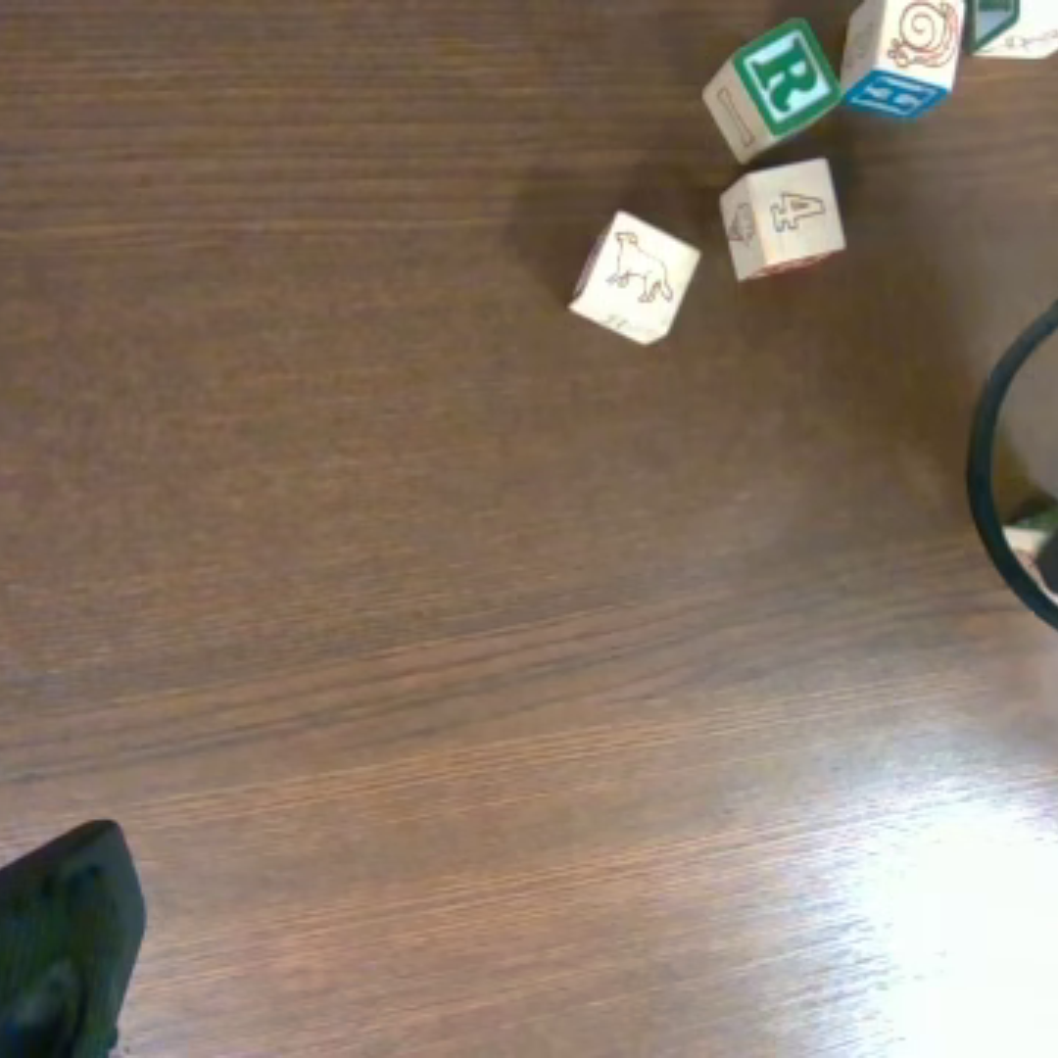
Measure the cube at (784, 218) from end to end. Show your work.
Real span ≈ 3.7 cm
Edges: (726, 233), (834, 206)
Span in the image = √((834 − 726)² + (233 − 206)²) = 111 px
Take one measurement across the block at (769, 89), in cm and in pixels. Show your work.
Real span ≈ 4.1 cm
Edges: (714, 121), (825, 59)
Span in the image = √((825 − 714)² + (121 − 59)²) = 127 px
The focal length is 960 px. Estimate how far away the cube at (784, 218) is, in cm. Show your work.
Depth = focal length × real span / span in the image = 960 × 3.7 / 111 = 32.0 cm
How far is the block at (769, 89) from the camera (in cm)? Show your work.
Depth = focal length × real span / span in the image = 960 × 4.1 / 127 = 31.0 cm
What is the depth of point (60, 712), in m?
0.304
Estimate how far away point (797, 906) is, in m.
0.362
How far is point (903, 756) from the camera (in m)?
0.367
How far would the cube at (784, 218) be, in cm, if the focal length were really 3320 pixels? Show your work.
Depth = focal length × real span / span in the image = 3320 × 3.7 / 111 = 110.7 cm
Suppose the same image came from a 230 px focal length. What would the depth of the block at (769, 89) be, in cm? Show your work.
Depth = focal length × real span / span in the image = 230 × 4.1 / 127 = 7.4 cm
